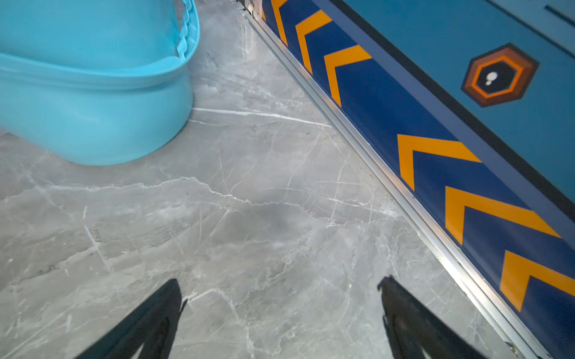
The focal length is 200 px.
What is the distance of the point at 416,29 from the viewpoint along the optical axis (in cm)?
20.8

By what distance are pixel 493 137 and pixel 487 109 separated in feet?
0.085

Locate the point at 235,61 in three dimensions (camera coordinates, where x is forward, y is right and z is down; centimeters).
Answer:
(29.8, -6.8, -15.7)

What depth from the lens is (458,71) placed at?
0.193 metres

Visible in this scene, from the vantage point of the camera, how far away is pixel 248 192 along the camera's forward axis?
0.217 metres

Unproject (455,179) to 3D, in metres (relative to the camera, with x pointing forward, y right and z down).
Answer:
(0.236, 0.205, 0.004)

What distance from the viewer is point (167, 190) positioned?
0.208 meters

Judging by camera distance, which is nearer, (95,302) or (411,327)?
(411,327)

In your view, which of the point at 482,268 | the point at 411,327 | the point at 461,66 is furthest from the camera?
the point at 482,268

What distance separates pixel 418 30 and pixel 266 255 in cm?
26.3

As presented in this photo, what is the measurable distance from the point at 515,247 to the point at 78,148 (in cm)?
43.7

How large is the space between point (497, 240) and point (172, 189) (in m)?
0.358

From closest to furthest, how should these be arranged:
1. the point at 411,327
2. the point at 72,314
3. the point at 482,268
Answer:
the point at 411,327 < the point at 72,314 < the point at 482,268

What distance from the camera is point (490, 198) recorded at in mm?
213

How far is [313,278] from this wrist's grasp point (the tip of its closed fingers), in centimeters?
10.7

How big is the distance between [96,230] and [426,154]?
36.6cm

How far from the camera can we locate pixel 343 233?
0.691 feet

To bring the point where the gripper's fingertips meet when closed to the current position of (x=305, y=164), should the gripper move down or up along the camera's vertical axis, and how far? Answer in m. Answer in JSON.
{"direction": "up", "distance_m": 0.063}

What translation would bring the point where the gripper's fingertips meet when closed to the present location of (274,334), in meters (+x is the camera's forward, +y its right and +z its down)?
(0.073, -0.006, 0.073)

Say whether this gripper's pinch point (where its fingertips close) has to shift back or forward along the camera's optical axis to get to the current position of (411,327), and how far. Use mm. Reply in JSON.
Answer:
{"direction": "back", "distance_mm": 20}

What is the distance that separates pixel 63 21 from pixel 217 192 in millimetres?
149

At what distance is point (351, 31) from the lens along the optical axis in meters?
0.270

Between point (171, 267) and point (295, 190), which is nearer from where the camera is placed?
point (171, 267)

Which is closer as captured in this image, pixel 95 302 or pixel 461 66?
pixel 95 302

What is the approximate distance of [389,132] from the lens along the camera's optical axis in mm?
285

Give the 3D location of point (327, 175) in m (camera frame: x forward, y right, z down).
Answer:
(0.237, 0.055, 0.000)

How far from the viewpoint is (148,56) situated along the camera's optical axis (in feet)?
0.473
